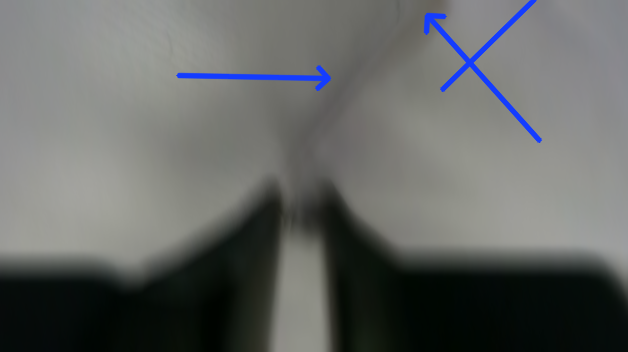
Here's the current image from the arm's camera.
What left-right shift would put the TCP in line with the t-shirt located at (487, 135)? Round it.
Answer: 7 cm right
